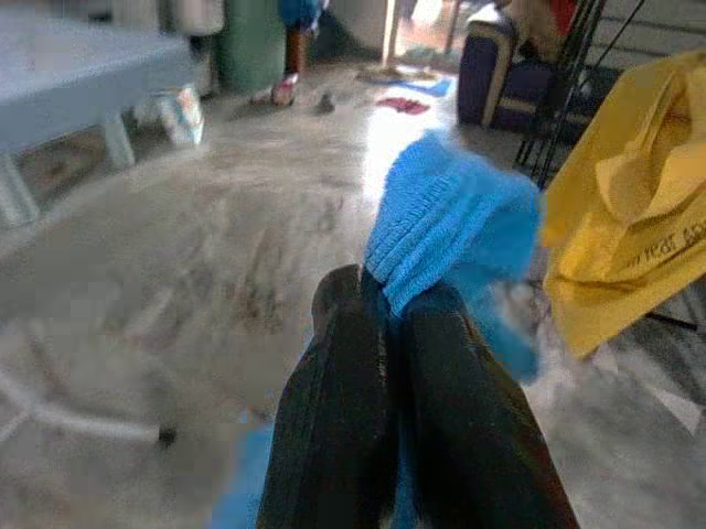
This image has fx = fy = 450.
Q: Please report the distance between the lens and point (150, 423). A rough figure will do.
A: roughly 90 centimetres
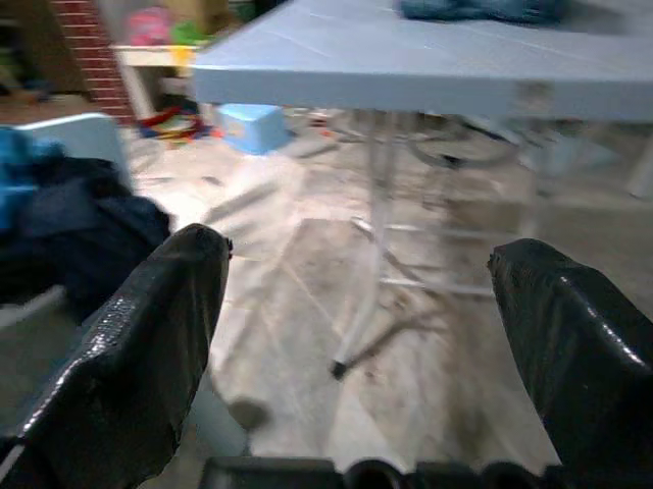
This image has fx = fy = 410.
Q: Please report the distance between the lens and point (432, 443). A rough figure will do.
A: roughly 87 centimetres
